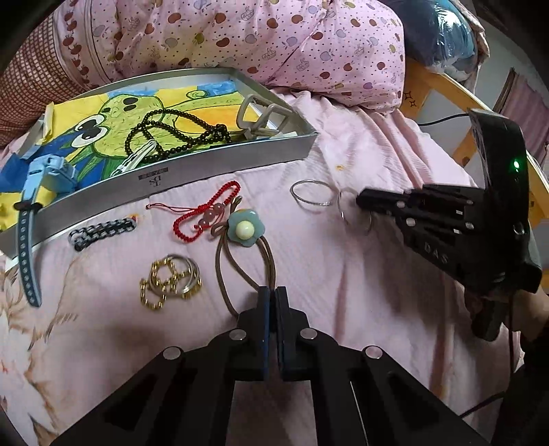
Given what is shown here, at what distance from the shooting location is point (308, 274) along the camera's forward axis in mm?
138

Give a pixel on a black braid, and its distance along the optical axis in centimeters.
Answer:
[103,232], 11.5 centimeters

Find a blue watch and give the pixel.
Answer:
(45, 178)

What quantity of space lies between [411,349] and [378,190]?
0.459ft

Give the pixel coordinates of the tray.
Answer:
(172, 182)

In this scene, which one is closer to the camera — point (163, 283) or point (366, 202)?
point (163, 283)

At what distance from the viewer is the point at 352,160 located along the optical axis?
0.236 meters

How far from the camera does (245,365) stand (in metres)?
0.062

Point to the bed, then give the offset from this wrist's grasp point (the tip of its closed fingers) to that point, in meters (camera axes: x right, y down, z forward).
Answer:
(343,274), offset (0.052, -0.009, 0.012)

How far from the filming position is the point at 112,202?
128 mm

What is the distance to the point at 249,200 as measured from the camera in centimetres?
16.4

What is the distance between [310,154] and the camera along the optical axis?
224 mm

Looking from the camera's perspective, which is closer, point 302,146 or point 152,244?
point 152,244

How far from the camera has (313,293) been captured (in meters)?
0.130

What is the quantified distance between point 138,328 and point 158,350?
0.017 meters

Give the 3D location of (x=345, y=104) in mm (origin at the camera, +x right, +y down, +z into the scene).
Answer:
(156, -284, 361)

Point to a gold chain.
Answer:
(172, 281)

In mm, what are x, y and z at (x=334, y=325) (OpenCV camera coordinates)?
(39, 53, 119)

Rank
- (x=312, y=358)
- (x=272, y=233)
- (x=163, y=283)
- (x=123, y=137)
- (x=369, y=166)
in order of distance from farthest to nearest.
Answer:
(x=369, y=166)
(x=123, y=137)
(x=272, y=233)
(x=163, y=283)
(x=312, y=358)

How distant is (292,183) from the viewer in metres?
0.189

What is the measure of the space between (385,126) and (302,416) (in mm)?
436

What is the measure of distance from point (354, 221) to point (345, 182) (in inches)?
2.09

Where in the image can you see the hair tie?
[244, 228]
